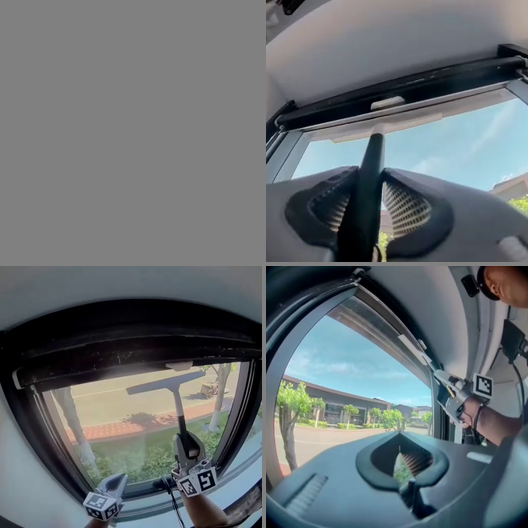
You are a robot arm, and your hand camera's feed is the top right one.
Say the depth of the dark handle at (366, 180). about 10.3cm
So which is further, point (422, 182) or point (360, 43)? point (360, 43)
Guess how far point (421, 51) is from the lens. about 30.8cm
How far off is point (348, 71) from whoever took this picture? about 32.5cm
What is the distance between point (298, 125) and the dark handle at (366, 180), measured point to point? about 33.3cm
Give me the depth of point (357, 79). about 34.7cm
